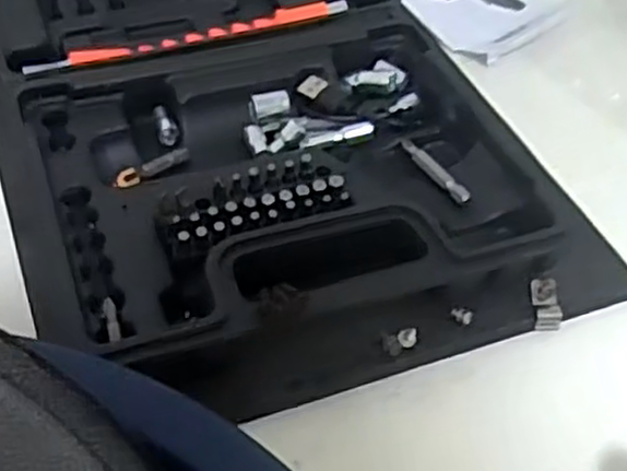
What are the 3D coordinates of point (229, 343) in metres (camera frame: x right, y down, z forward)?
(-0.031, 0.040, 0.292)

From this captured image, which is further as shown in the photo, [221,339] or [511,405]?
[511,405]

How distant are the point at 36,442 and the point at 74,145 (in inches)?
8.38

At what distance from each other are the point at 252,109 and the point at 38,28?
0.409ft

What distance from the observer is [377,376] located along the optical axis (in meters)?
0.314

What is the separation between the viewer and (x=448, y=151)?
391mm

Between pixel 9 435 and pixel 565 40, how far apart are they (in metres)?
0.412

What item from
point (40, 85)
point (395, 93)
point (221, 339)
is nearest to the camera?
point (221, 339)

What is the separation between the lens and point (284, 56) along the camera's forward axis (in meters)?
0.409

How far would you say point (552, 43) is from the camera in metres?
0.482

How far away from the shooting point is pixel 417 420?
31.2 cm

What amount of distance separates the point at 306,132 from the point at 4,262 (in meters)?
0.149

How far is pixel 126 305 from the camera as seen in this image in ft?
0.994

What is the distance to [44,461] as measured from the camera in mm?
168

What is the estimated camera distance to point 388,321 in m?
0.321

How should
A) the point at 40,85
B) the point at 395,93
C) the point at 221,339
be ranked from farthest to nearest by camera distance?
the point at 395,93, the point at 40,85, the point at 221,339

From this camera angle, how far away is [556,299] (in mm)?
341

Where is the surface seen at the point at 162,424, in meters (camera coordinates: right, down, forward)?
(-0.039, 0.049, 0.202)

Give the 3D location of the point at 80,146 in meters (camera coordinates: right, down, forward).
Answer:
(-0.105, -0.040, 0.359)

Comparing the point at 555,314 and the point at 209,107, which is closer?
the point at 555,314

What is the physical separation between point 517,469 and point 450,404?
0.034 meters

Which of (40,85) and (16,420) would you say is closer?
(16,420)

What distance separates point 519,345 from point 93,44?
0.260m
